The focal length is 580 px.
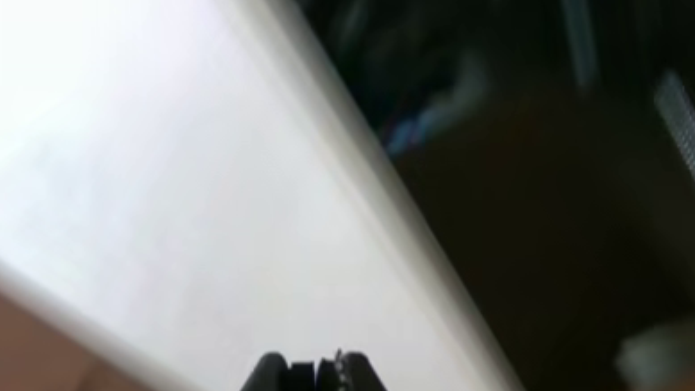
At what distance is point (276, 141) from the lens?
20.65 inches

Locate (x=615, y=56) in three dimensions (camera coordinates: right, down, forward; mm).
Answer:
(764, -400, 1687)

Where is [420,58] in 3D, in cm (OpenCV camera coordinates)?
(20.1, -38.2, 161.5)

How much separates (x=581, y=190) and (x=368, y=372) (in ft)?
4.19

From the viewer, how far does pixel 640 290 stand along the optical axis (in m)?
1.13

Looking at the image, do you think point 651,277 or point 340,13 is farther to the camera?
point 340,13

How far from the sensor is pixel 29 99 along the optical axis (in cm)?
44.2

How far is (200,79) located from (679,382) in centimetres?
96.0

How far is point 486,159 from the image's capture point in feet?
4.37

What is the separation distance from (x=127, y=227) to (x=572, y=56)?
1.44 meters

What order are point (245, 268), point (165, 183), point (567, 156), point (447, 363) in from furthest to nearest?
1. point (567, 156)
2. point (447, 363)
3. point (245, 268)
4. point (165, 183)

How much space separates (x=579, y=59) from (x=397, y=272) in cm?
124.0

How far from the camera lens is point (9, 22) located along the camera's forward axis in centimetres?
39.8

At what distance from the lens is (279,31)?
455 millimetres

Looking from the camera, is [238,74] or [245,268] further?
[245,268]

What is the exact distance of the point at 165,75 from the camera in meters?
0.45

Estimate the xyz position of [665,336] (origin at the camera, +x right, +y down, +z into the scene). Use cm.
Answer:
(55.9, 24.8, 105.6)

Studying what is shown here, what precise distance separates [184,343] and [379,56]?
109.2 cm

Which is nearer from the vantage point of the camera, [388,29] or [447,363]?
[447,363]

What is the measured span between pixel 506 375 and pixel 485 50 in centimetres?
96.0

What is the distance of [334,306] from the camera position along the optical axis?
28.29 inches

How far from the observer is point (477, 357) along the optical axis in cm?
88.2

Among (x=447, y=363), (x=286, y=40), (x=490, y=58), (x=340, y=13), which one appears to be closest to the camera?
(x=286, y=40)
